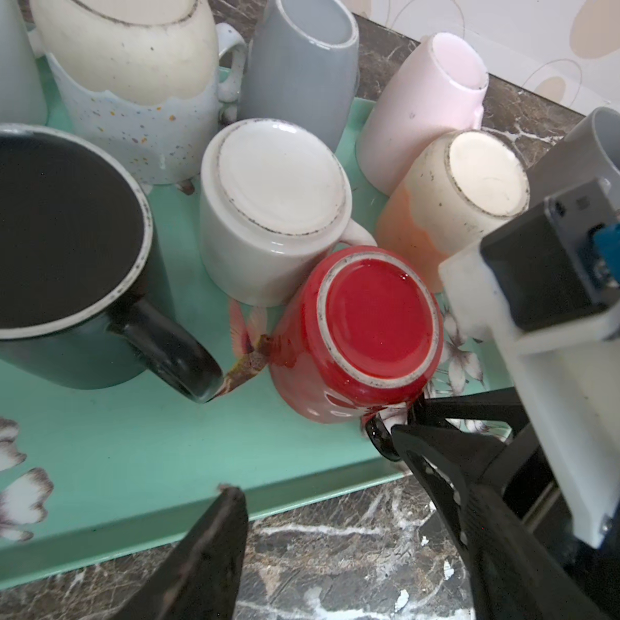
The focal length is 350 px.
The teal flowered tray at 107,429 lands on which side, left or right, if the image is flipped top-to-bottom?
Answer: Left
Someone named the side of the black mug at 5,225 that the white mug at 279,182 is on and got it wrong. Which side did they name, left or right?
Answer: Left
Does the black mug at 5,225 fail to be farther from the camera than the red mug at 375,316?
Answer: Yes
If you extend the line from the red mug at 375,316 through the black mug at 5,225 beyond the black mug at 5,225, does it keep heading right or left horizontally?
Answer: Left
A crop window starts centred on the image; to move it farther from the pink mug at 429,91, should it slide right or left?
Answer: Left
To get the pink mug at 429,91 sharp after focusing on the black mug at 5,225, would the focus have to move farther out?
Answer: Yes
